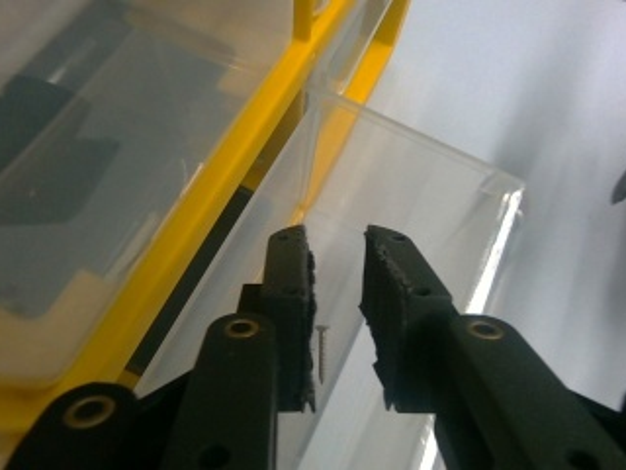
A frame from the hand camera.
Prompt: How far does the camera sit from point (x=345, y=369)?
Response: 215 millimetres

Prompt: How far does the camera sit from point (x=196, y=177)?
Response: 111 millimetres

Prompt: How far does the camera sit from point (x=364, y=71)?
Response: 269 millimetres

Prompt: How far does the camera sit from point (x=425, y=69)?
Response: 298 millimetres

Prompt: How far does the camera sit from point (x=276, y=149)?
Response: 151 millimetres

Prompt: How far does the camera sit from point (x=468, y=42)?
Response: 312 millimetres

